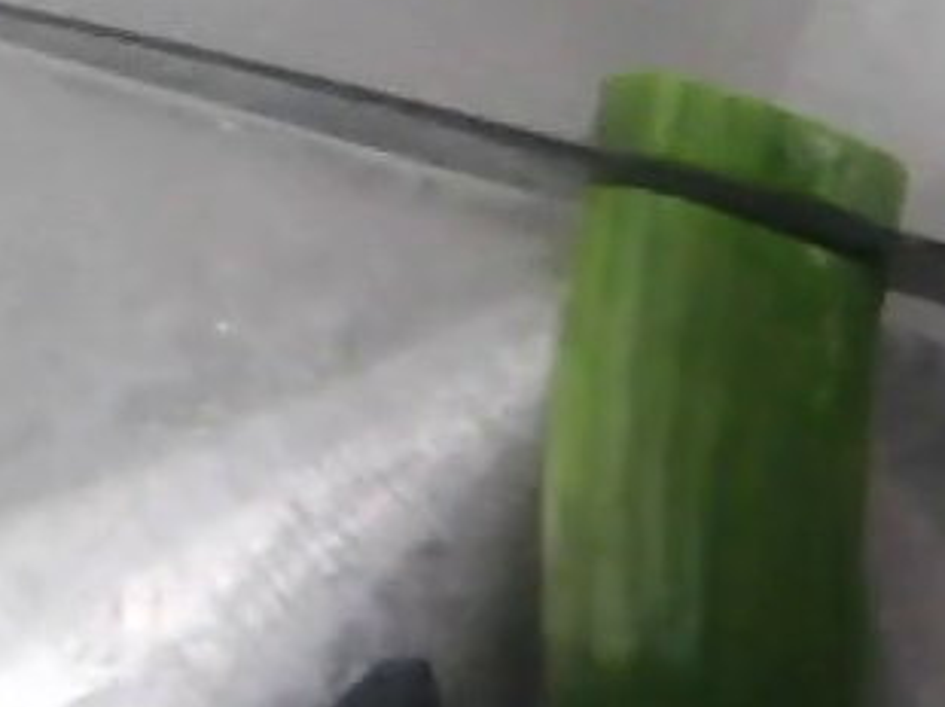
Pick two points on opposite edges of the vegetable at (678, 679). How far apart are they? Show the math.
Real span ≈ 2.4 cm
Endpoints: (547, 685), (866, 672)
Span in pixels = √((866 − 547)² + (685 − 672)²) = 319 px
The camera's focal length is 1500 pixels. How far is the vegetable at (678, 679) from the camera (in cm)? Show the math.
Depth = focal length × real span / span in pixels = 1500 × 2.4 / 319 = 11.3 cm
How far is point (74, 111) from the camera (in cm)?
12.1
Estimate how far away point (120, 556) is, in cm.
11.8
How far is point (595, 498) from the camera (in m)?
0.110
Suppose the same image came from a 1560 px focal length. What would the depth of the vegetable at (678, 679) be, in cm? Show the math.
Depth = focal length × real span / span in pixels = 1560 × 2.4 / 319 = 11.7 cm
